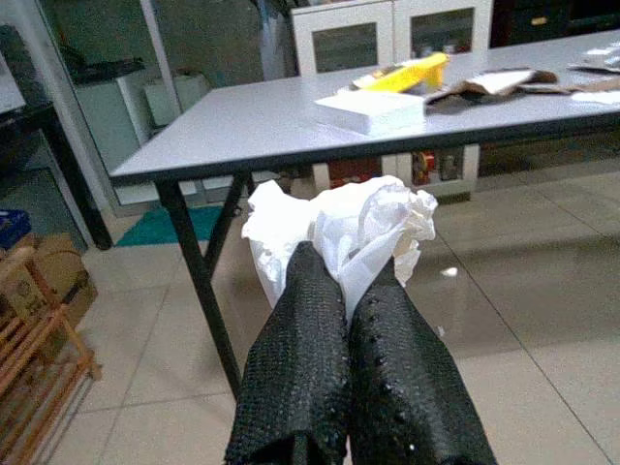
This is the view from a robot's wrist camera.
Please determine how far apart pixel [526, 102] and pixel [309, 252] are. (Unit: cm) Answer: 64.6
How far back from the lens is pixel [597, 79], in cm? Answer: 63.5
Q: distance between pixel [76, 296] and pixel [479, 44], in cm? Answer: 174.4
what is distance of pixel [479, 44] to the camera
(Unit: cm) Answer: 148.1
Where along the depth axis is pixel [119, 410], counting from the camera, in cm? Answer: 104.7
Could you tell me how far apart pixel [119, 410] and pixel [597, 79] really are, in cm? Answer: 128.4
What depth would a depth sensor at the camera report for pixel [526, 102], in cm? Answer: 60.4
